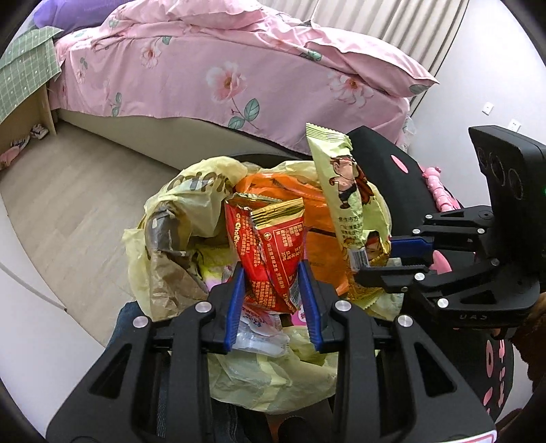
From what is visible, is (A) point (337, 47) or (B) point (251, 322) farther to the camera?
(A) point (337, 47)

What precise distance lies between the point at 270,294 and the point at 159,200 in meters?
0.10

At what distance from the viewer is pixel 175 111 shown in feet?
1.85

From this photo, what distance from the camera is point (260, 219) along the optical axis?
0.377ft

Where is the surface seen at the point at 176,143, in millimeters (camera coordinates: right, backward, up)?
(-335, -663, 264)

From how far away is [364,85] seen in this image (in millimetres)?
381

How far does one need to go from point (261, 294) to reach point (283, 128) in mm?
500

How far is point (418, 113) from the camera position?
155.4 cm

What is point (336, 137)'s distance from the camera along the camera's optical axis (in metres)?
0.14

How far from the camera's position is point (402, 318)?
0.210 feet

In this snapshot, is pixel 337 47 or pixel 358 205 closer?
pixel 358 205

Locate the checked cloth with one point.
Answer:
(24, 72)

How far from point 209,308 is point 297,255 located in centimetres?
5.9

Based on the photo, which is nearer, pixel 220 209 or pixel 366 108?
pixel 220 209

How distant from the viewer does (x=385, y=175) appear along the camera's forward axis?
0.836 ft

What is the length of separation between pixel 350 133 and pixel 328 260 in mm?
330

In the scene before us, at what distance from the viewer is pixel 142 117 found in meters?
0.61

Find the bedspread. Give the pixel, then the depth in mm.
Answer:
(221,75), 453 mm

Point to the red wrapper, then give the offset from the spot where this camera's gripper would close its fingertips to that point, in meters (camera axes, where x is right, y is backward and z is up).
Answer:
(269, 244), offset (-0.001, 0.019, 0.020)

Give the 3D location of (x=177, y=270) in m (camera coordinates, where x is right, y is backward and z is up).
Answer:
(-0.064, -0.131, -0.036)
